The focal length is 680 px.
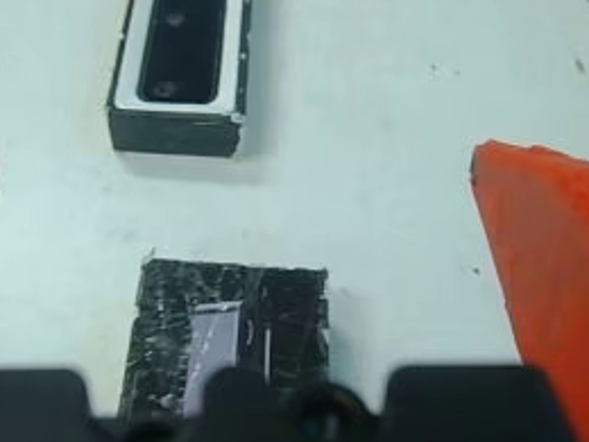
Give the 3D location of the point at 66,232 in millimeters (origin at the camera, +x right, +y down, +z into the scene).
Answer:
(-77, 4, 225)

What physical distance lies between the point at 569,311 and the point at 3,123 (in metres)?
0.218

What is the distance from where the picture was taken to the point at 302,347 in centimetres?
18.2

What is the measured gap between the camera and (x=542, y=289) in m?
0.103

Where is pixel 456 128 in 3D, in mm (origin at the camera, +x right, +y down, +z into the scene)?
(62, -36, 267)

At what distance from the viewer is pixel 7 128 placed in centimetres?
24.8

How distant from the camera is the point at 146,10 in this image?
9.93 inches

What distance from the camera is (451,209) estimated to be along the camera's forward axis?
0.244m

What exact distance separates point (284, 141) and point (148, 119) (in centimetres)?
5.3

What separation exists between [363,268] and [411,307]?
2.0cm

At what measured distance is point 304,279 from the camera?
19.2 cm

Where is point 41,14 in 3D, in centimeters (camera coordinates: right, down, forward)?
(-10.8, -8.8, 28.4)

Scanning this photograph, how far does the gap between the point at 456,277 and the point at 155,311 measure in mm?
102

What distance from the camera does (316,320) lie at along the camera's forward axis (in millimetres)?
186

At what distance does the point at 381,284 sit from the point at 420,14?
0.452ft

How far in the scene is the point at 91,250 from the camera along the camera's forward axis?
22.2 centimetres

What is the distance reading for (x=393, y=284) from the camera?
0.739ft

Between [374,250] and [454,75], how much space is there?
93 millimetres
